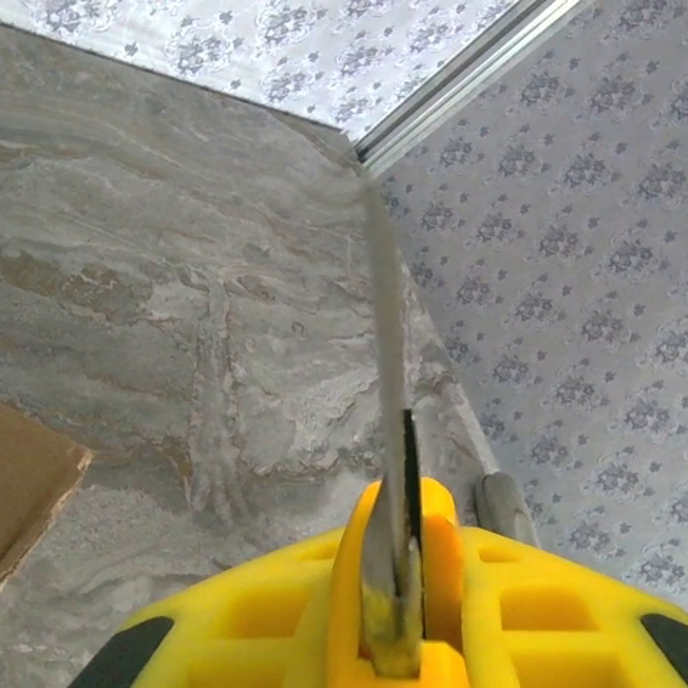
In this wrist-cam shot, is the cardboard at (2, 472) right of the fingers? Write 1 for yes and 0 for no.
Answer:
0
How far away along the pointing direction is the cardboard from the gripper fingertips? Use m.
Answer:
Approximately 0.049 m
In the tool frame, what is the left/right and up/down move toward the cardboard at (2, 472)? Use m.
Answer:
0.106 m to the left; 0.022 m down
